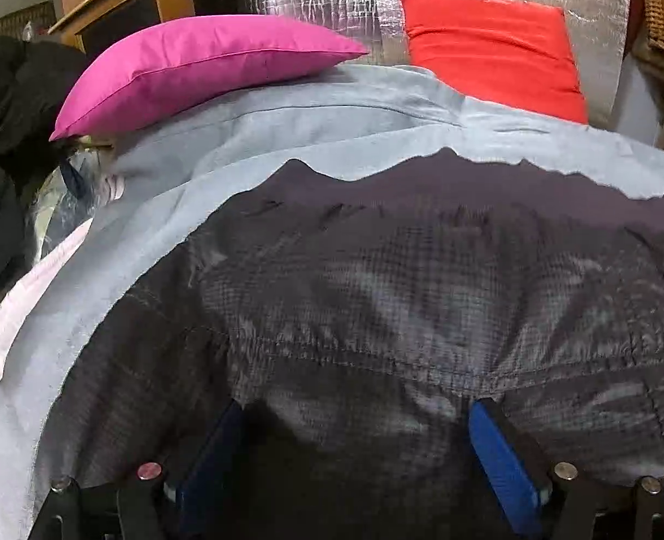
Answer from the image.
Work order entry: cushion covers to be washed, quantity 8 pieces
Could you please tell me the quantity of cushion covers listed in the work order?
The work order lists 8 pieces.
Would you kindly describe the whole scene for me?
A dark, shiny garment is spread over a pale grey-blue cloth, with black and blue gripper fingers reaching in from the bottom edge. A pink cushion and a red one rest along the back. Behind them are a shiny silvery surface and some assorted household items.
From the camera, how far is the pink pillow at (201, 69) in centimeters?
Roughly 31.5 cm from the viewpoint.
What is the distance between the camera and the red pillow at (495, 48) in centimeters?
Depth: 52.3 cm.
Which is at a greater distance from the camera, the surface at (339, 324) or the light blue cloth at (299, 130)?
The light blue cloth at (299, 130) is farther.
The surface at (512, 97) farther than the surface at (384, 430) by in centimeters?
That's about 40.1 cm.
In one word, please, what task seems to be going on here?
Folding
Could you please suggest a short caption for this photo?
Gripper over a dark garment
